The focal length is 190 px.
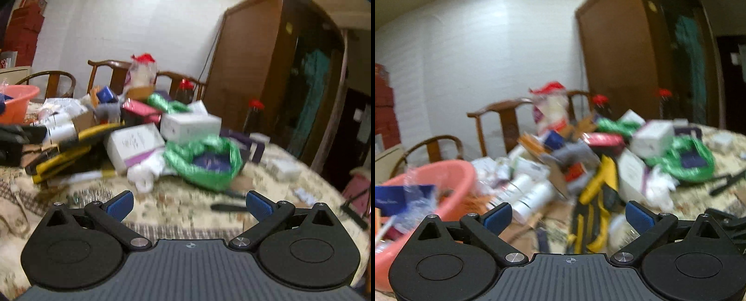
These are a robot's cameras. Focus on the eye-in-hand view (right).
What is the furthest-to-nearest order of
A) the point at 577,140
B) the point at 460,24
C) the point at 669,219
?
the point at 460,24 > the point at 577,140 > the point at 669,219

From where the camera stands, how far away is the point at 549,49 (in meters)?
1.42

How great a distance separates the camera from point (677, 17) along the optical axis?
0.86 m

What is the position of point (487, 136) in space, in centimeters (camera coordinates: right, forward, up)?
(-58.2, 139.5, 11.9)

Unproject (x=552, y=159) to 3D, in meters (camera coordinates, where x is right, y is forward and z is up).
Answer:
(-0.016, 0.361, -0.019)

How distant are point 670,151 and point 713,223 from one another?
29.5cm

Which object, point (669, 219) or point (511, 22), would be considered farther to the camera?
point (511, 22)

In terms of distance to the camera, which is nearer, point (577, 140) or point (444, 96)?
point (577, 140)

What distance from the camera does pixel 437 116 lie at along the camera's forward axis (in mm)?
1276

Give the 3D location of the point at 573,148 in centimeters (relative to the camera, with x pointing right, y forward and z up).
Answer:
(2.6, 35.3, 0.3)

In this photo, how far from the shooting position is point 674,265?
4.5 cm

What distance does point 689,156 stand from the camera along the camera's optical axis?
31.9cm

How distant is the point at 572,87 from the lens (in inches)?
61.78

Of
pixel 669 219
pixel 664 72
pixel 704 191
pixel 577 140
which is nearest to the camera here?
pixel 669 219

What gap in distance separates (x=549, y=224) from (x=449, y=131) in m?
1.41

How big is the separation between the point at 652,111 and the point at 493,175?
94.0 centimetres

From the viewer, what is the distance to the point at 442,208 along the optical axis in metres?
0.17

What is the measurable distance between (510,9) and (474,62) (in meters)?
0.56

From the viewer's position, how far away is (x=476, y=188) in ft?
1.20

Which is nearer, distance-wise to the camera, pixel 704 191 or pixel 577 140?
pixel 704 191

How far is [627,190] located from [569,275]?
23.5 centimetres

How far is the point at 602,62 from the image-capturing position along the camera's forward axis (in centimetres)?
133.3

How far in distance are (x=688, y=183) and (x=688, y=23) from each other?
1383 mm
